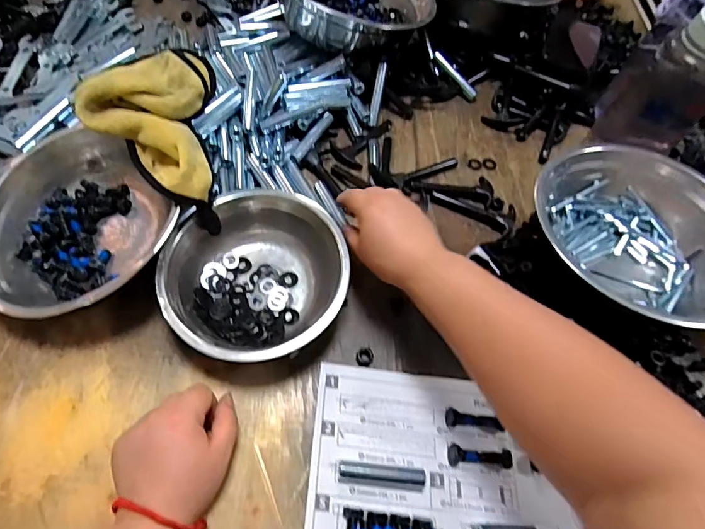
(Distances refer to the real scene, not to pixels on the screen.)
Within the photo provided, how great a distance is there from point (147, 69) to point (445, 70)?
433mm

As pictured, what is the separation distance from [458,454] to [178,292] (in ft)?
0.99

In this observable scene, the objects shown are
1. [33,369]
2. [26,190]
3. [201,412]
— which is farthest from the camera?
[26,190]

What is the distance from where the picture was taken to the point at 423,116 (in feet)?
2.19

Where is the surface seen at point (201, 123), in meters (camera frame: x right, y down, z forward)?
(-0.198, -0.184, 0.557)

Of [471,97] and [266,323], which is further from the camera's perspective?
[471,97]

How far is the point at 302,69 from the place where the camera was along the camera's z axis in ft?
2.04

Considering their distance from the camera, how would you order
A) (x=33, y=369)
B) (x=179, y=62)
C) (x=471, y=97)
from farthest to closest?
(x=471, y=97)
(x=179, y=62)
(x=33, y=369)

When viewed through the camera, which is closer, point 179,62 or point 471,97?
point 179,62

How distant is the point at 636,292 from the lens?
49.1cm

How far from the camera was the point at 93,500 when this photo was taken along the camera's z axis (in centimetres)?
36.6

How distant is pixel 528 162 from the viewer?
2.092 feet

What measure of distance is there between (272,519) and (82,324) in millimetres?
266

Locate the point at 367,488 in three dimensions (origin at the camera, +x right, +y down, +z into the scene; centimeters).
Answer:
(1.1, 19.4, 40.1)

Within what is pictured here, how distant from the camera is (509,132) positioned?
671mm

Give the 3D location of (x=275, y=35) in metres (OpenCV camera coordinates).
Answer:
(-0.120, -0.351, 0.661)

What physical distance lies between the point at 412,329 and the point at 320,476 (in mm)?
175

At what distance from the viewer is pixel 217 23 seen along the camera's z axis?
28.17 inches

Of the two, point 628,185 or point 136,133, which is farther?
point 628,185

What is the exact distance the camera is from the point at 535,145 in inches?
25.76

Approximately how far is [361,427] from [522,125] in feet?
1.59

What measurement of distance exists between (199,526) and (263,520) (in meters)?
0.05

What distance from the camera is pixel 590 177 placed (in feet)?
1.71
